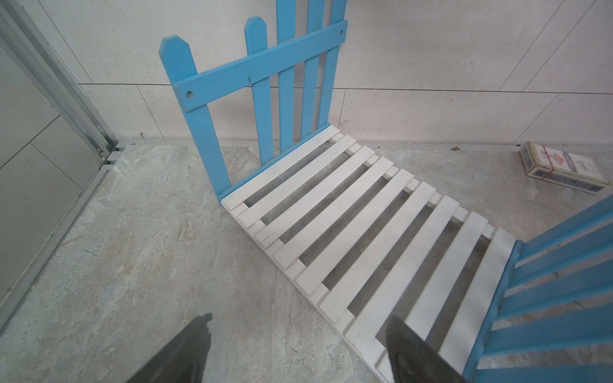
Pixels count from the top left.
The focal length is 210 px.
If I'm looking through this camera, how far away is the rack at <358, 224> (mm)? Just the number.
253
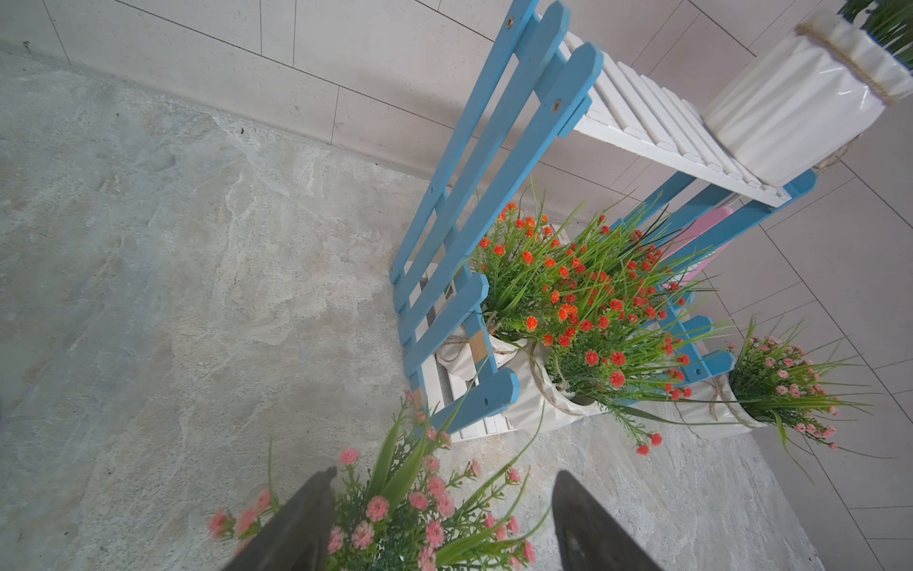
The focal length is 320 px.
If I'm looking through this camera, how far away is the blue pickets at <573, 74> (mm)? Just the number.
157
